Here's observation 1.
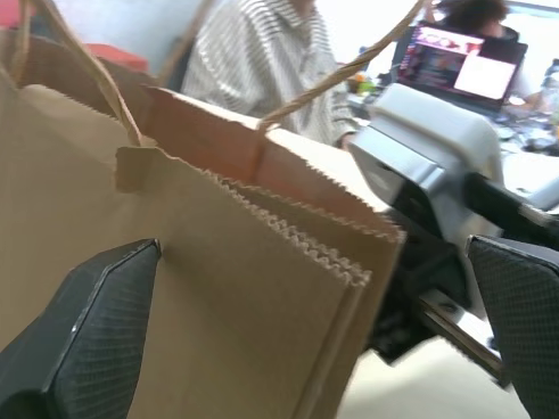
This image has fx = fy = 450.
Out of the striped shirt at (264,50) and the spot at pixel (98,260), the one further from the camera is the striped shirt at (264,50).
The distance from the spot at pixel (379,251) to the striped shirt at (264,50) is 91.9 cm.
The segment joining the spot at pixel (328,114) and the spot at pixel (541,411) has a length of 95.0 cm.
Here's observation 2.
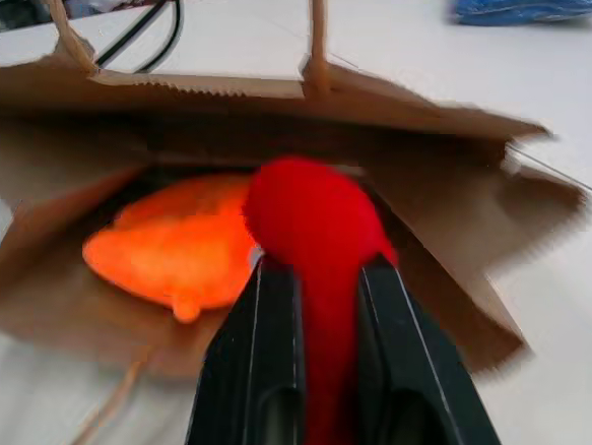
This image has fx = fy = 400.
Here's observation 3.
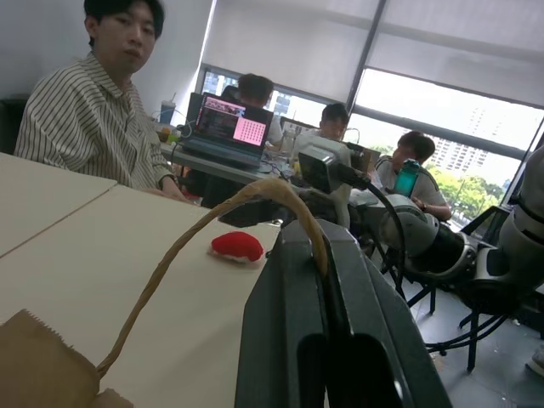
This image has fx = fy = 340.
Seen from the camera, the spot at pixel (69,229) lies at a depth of 48.3 cm.
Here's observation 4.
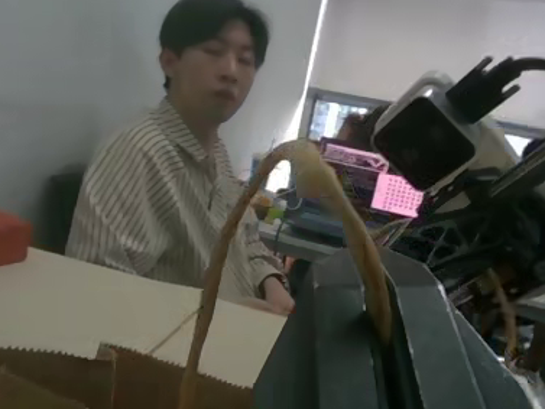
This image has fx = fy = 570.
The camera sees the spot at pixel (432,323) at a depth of 6.7 cm.
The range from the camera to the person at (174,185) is 92.5 cm.
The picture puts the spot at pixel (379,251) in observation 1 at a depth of 9.7 cm.
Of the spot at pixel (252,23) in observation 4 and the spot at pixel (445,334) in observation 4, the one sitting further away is the spot at pixel (252,23) in observation 4.
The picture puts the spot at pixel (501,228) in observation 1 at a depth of 14.6 cm.
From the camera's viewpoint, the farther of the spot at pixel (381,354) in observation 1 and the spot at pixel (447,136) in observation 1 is the spot at pixel (381,354) in observation 1.
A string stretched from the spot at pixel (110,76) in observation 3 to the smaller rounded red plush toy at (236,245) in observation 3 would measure 66.0 cm.
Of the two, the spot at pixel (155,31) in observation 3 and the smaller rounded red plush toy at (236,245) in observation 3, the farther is the spot at pixel (155,31) in observation 3.
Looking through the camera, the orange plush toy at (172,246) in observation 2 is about 18.1 cm away.
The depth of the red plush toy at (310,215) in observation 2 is 8.2 cm.
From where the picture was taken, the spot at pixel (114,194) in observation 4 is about 90.6 cm away.
